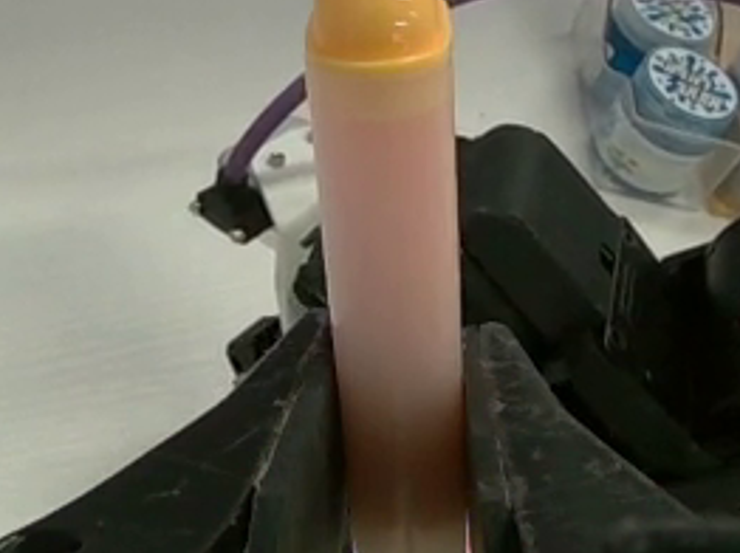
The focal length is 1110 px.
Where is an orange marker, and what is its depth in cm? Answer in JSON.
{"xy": [377, 35], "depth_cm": 9.7}
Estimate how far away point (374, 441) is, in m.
0.121
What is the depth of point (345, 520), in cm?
13.0
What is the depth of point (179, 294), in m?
0.516
